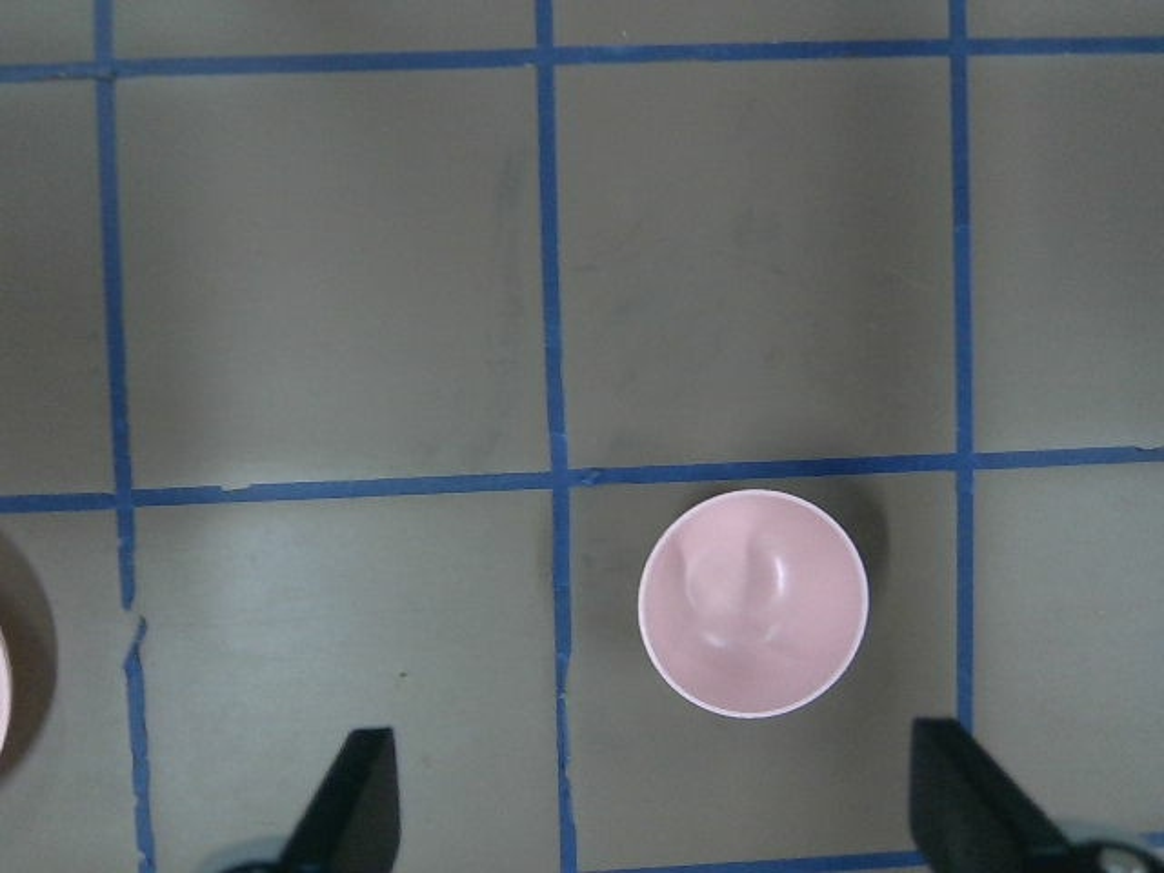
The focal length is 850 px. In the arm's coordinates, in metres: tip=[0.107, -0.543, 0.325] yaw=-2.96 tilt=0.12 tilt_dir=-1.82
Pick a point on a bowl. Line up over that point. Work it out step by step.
Bowl: pixel (753, 590)
Where the gripper would land: (584, 542)
Error right in the picture ≈ 0.098 m
Error up in the picture ≈ -0.030 m
Picture right, in the arm's axes = (cos(yaw), sin(yaw)) = (cos(-2.96), sin(-2.96)) = (-0.984, -0.181)
Picture up, in the arm's axes = (-sin(yaw), cos(yaw)) = (0.181, -0.984)
Move = error right * picture right + error up * picture up = 0.098 * (-0.984, -0.181) + (-0.030) * (0.181, -0.984) = (-0.102, 0.012) m
Target = tip + move = (0.107, -0.543) + (-0.102, 0.012) = (0.005, -0.531) m
Distance to move = sqrt((-0.102)^2 + 0.012^2) = 0.103 m
Lined up before moving (within 0.02 m)? 0.103 >= 0.02, so no
